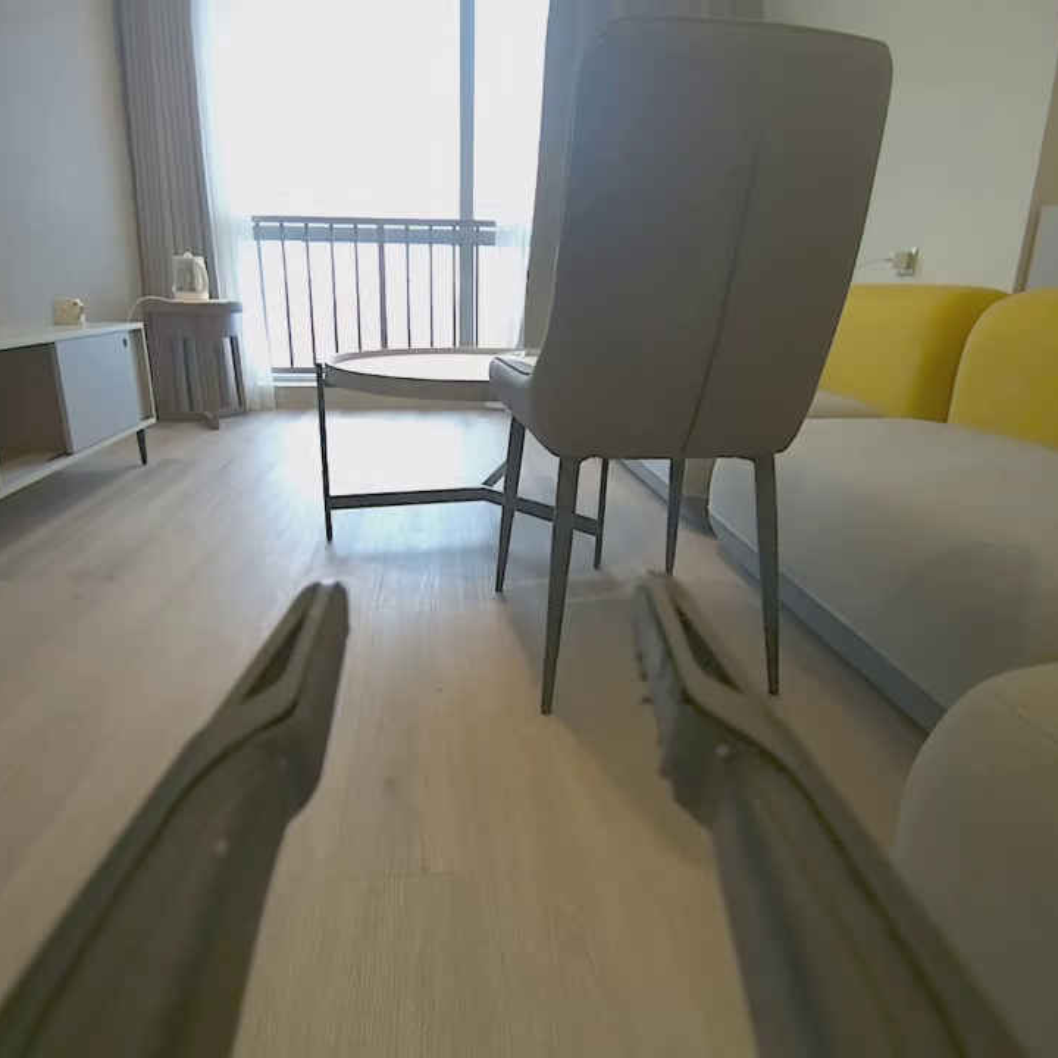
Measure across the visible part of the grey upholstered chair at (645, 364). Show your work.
True size ≈ 41.6 cm
Edge pixels: (542, 345), (813, 396)
Size in pixels = sqrt((813 - 542)^2 + (396 - 345)^2) = 276 px
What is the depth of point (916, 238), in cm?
255.6
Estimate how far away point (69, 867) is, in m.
0.829
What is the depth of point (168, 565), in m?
1.748
